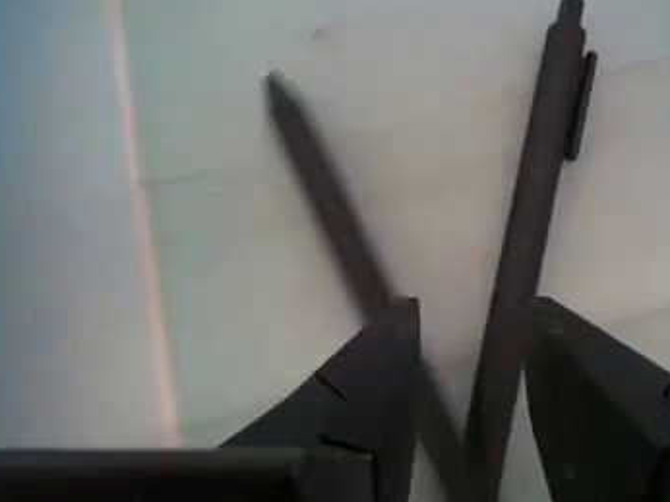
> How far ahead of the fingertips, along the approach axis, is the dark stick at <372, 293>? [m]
Approx. 0.040 m.
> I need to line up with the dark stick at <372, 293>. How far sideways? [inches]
Roughly 0.8 in to the left.
